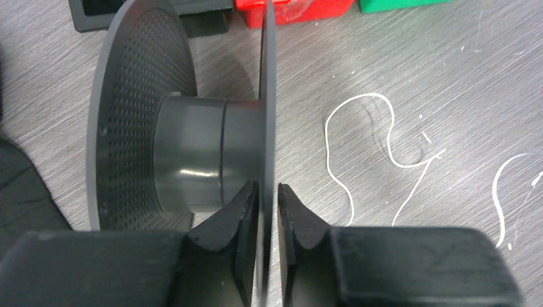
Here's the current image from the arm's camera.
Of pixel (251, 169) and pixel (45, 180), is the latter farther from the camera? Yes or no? yes
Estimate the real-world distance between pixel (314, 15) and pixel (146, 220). about 24.1 centimetres
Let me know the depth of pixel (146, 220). about 15.5 centimetres
